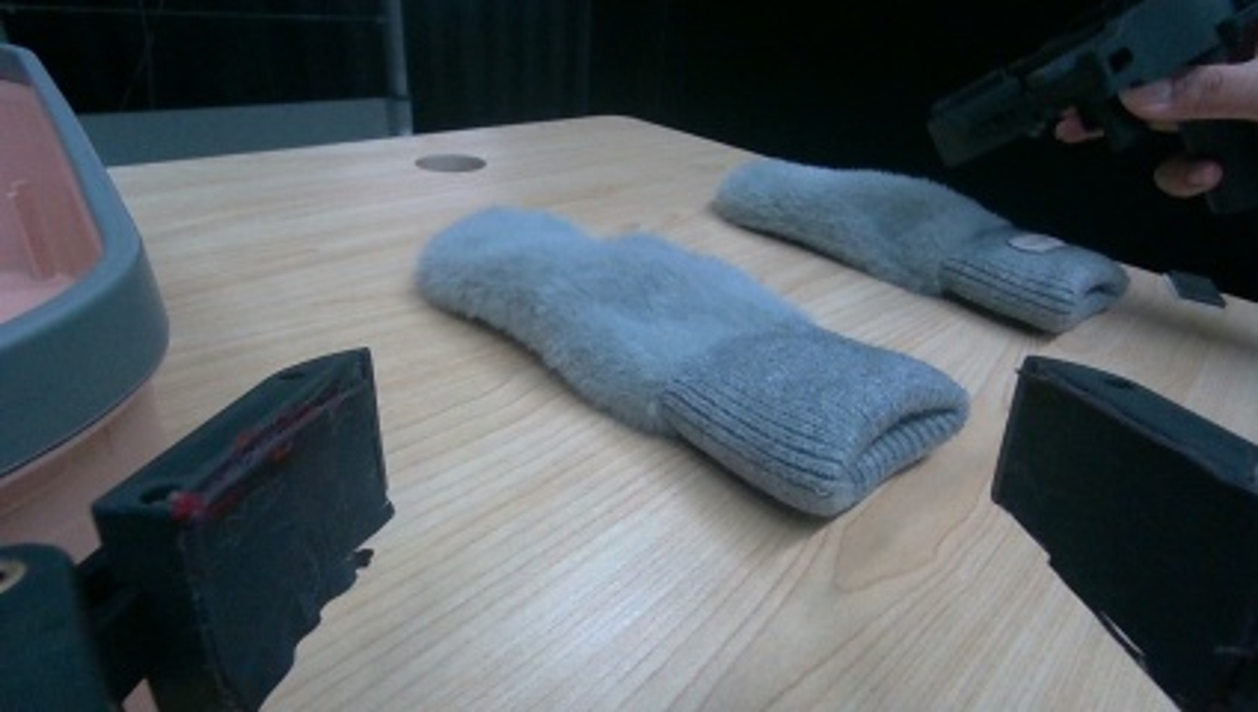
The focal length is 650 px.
<question>How much length does the mitten seen at (894, 223) have? Measure in cm.</question>
<answer>Somewhere around 21.6 centimetres.</answer>
<question>How far does the camera sit from the mitten seen at (894, 223)? Measure in cm.</question>
<answer>Somewhere near 35.3 centimetres.</answer>
<question>From where this photo was taken, how far away is the small label seen at (1033, 244)? Measure in cm.</question>
<answer>32.1 centimetres from the camera.</answer>
